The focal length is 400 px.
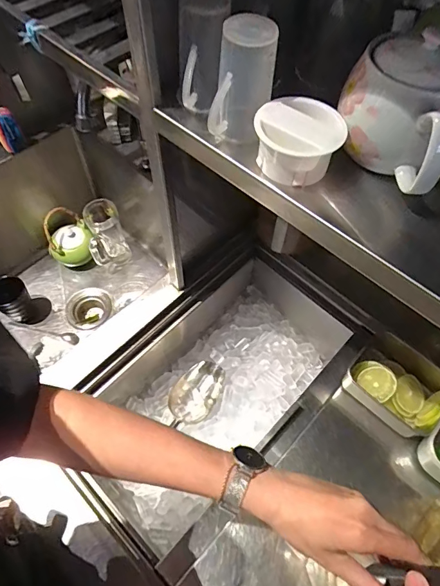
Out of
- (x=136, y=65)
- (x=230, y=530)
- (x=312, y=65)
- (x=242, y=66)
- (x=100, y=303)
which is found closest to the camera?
(x=242, y=66)

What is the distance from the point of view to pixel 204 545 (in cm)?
52.9

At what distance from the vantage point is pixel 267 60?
313mm

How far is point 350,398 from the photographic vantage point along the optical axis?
2.018 feet

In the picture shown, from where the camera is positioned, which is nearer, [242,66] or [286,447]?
[242,66]

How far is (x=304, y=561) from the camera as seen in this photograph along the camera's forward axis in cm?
50.5

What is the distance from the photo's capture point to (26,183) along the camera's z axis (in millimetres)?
1020

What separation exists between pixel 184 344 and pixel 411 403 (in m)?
0.433

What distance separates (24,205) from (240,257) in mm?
687

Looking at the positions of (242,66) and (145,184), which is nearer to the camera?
(242,66)

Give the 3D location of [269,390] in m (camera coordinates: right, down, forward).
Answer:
(0.096, 0.191, 0.784)

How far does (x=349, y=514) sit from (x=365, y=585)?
5.6 centimetres

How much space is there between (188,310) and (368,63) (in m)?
0.499

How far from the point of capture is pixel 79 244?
1066 millimetres

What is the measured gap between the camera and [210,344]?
2.834ft

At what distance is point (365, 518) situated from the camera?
32.5 cm

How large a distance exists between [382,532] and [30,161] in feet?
3.242

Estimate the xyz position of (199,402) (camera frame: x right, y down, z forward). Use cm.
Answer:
(-4.1, 21.2, 78.0)

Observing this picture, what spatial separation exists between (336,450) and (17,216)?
3.335 ft

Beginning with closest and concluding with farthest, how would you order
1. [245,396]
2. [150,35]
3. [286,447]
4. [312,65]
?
1. [150,35]
2. [312,65]
3. [286,447]
4. [245,396]

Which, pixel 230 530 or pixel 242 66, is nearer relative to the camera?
pixel 242 66

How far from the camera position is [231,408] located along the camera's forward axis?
767mm

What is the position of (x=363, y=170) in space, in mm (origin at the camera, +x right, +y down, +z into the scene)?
(124, -106, 350)
